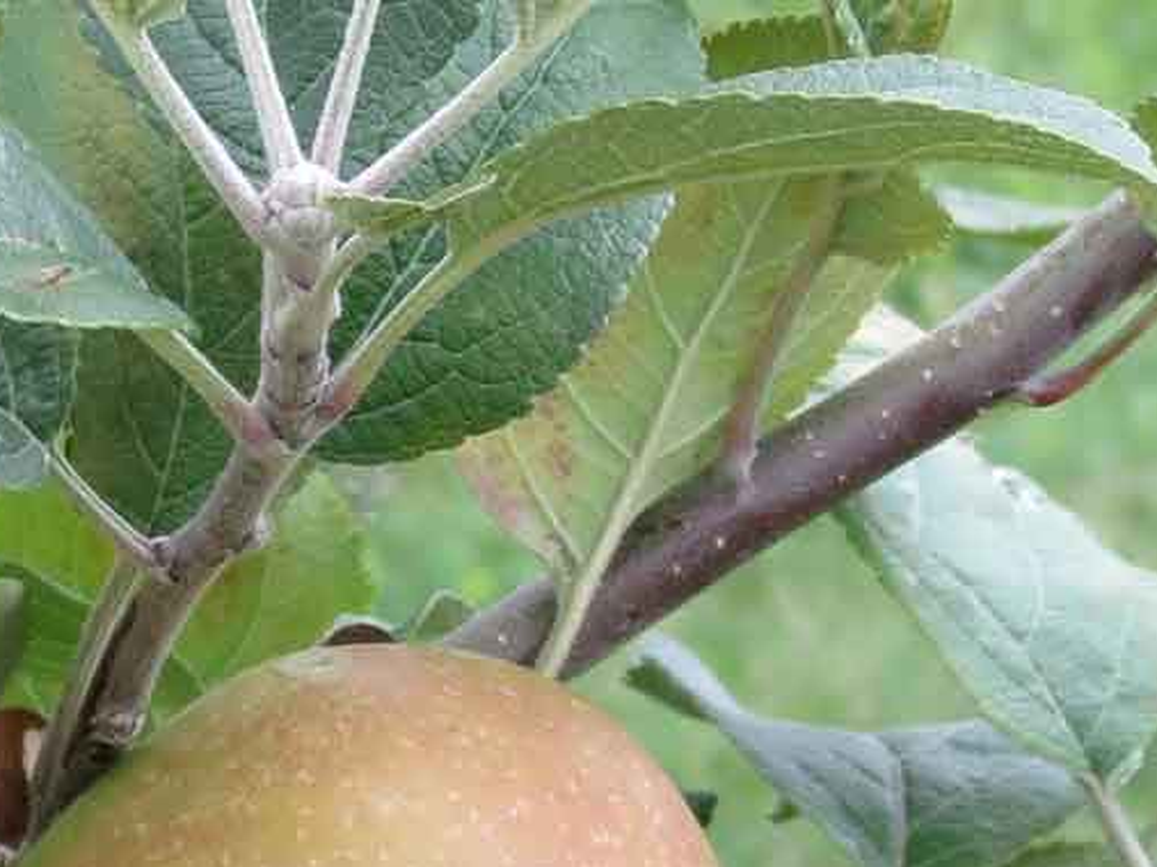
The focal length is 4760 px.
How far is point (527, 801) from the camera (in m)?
0.460
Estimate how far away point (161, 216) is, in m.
0.475
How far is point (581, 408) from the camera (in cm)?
52.2
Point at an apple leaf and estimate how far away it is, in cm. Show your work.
Position in the image: (796, 145)
Edge pixels: (344, 200), (1126, 124)
Span in the image = √((1126 − 344)² + (200 − 124)²) = 786 px
Real span ≈ 6.8 cm
Distance = focal length × real span ÷ span in the image = 4760 × 6.8 ÷ 786 = 41.2 cm
